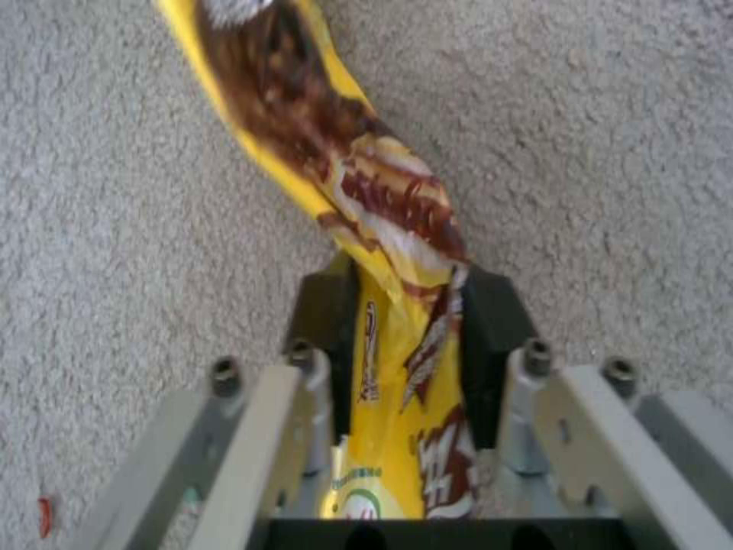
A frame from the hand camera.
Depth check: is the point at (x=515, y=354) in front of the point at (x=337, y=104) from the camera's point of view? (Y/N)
Y
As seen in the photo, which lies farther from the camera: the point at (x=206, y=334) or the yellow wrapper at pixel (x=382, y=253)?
point at (x=206, y=334)
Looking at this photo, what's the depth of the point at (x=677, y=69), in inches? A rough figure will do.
5
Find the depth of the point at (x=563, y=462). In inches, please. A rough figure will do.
3
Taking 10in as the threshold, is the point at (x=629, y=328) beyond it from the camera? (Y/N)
N
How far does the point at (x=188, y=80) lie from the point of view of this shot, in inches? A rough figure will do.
6
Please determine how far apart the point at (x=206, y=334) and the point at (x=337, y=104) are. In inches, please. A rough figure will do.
3
